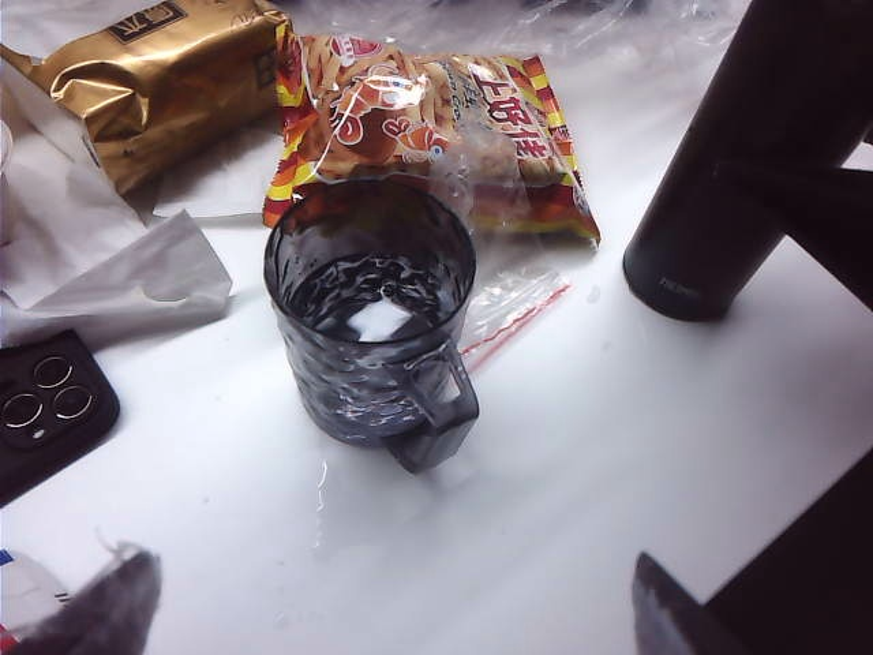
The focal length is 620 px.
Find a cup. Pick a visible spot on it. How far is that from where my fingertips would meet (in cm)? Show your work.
Where the fingertips would meet: pixel (387, 577), depth ≈ 9.5 cm
Cup: pixel (371, 262), depth ≈ 27.4 cm
Ahead = object depth − fingertip depth = 27.4 − 9.5 = 17.9 cm
Right of the fingertips ≈ -2.5 cm
Down from the fingertips ≈ -6.7 cm
Straight-line distance = √(ahead² + right² + down²) = √(17.9² + (-2.5)² + (-6.7)²) = 19.3 cm
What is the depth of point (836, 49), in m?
0.209
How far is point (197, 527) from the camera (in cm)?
26.0
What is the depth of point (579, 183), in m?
0.371
